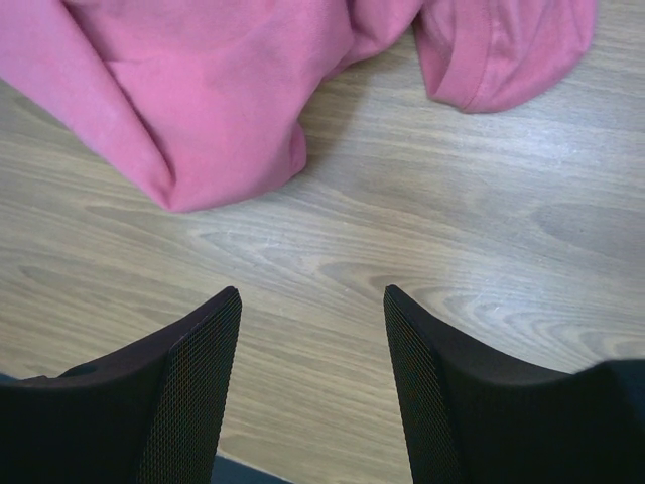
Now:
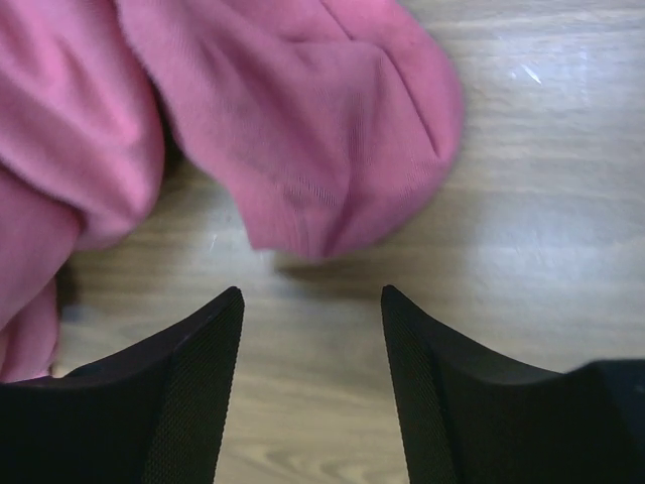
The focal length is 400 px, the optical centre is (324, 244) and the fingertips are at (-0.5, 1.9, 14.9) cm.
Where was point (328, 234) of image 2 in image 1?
[497, 89]
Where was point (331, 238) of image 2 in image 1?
[494, 94]
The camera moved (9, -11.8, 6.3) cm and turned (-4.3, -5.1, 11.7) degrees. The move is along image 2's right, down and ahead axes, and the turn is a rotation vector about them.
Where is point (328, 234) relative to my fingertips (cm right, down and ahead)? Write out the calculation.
Match in image 1: (497, 89)
Lens distortion: small
Without the rotation = (497, 89) rotated by (4.3, 5.1, -11.7) degrees = (506, 7)
Parallax in y = 7 - 234 = -227 px
Pixels from centre = 7 - 244 = -237 px
Depth = (focal length * move down - pixels from centre * move ahead) / parallax = (400 * (-11.8) - (-237) * 6.3) / (-227) = (-4720 - (-1493.1)) / (-227) = -3226.9 / (-227) = 14.2 cm
Right of the camera = (x - centre x) * depth / focal length = (328 - 324) * 14.2 / 400 = 0.1 cm
Down from the camera = (y - centre y) * depth / focal length = (234 - 244) * 14.2 / 400 = -0.4 cm
Offset = (right, down, depth) - fingertips = (0.1, -0.4, 14.2) - (-0.5, 1.9, 14.9) = (0.6, -2.3, -0.7) cm
Would closing now pinch that exact spot? no
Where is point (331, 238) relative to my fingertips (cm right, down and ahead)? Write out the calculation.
Match in image 1: (494, 94)
Lens distortion: small
Without the rotation = (494, 94) rotated by (4.3, 5.1, -11.7) degrees = (504, 14)
Parallax in y = 14 - 238 = -224 px
Pixels from centre = 14 - 244 = -230 px
Depth = (focal length * move down - pixels from centre * move ahead) / parallax = (400 * (-11.8) - (-230) * 6.3) / (-224) = (-4720 - (-1449)) / (-224) = -3271 / (-224) = 14.6 cm
Right of the camera = (x - centre x) * depth / focal length = (331 - 324) * 14.6 / 400 = 0.3 cm
Down from the camera = (y - centre y) * depth / focal length = (238 - 244) * 14.6 / 400 = -0.2 cm
Offset = (right, down, depth) - fingertips = (0.3, -0.2, 14.6) - (-0.5, 1.9, 14.9) = (0.8, -2.1, -0.3) cm
Would closing now pinch that exact spot? maybe
